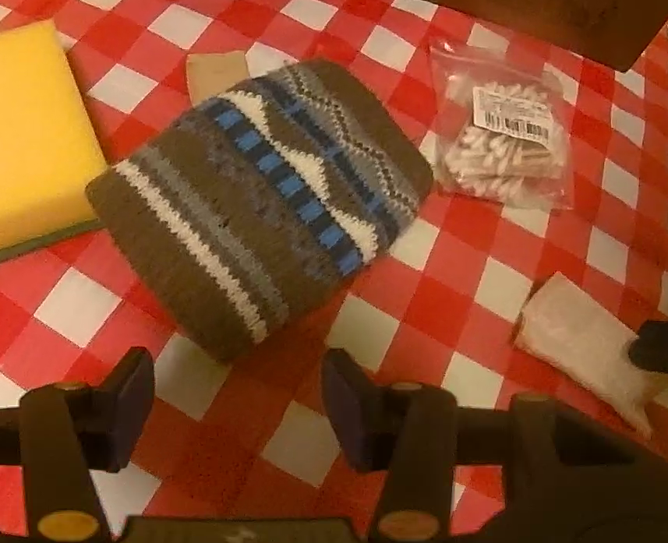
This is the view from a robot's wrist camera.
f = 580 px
> depth from camera for the spot at pixel column 136, row 157
Roughly is fine. Answer in a sentence.
The camera is 0.20 meters from the spot at pixel column 136, row 157.
> depth from camera for the spot at pixel column 278, row 471
Roughly is fine. Answer in a sentence.
The camera is 0.21 meters from the spot at pixel column 278, row 471.
> depth from camera for the spot at pixel column 269, row 136
Roughly is fine. Answer in a sentence.
The camera is 0.23 meters from the spot at pixel column 269, row 136.
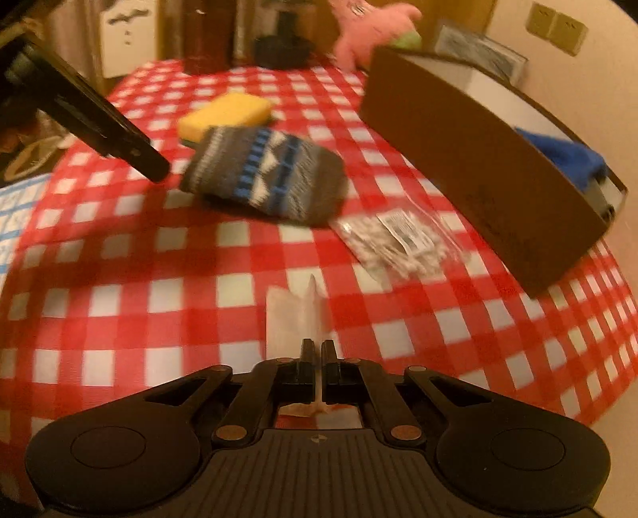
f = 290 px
> depth from camera for the spot at pixel column 138, row 314
Roughly is fine. Answer in a sentence.
The camera is 0.19 meters from the spot at pixel column 138, row 314.
> depth from camera for the spot at pixel column 337, row 249
Roughly is fine. Answer in a sentence.
The camera is 0.25 meters from the spot at pixel column 337, row 249.
> depth from camera for the spot at pixel column 415, row 111
Roughly is fine. Answer in a sentence.
The camera is 0.29 meters from the spot at pixel column 415, row 111.
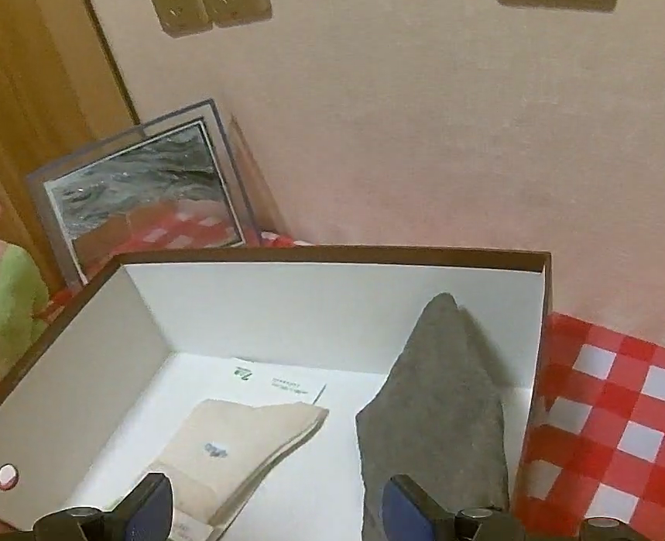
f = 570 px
> depth from camera for the spot at pixel column 600, row 530
Roughly is fine. Answer in a sentence.
The camera is 0.08 meters from the spot at pixel column 600, row 530.
> depth from camera for the spot at pixel column 169, row 452
Roughly is fine. Answer in a sentence.
The camera is 0.39 meters from the spot at pixel column 169, row 452.
> depth from camera for the spot at pixel column 460, row 187
Roughly is fine. Answer in a sentence.
The camera is 0.46 meters from the spot at pixel column 460, row 187.
